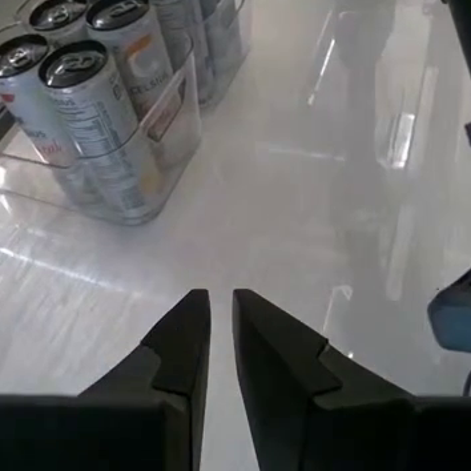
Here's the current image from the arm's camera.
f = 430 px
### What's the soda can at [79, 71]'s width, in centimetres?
5.0 cm

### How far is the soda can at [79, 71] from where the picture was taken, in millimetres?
300 mm

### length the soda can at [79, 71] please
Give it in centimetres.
15.6 cm

